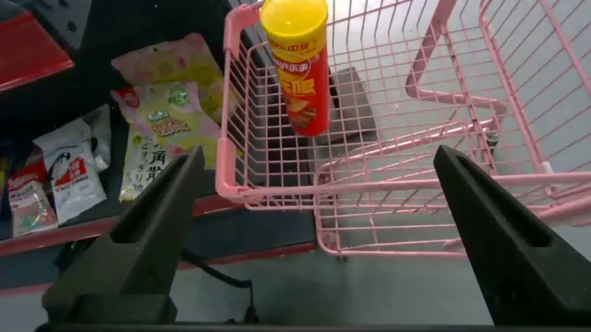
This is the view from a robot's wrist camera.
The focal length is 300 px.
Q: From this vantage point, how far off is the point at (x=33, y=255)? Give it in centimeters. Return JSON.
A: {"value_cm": 117.0}
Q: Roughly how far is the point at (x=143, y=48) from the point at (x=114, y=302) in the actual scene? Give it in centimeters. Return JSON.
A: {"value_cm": 54.6}
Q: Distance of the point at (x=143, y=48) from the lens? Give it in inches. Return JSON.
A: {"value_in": 20.1}
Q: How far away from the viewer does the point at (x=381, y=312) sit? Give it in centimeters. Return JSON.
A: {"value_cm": 92.5}
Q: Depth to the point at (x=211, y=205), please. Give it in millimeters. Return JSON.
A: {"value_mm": 622}
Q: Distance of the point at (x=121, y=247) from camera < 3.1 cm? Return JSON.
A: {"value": false}
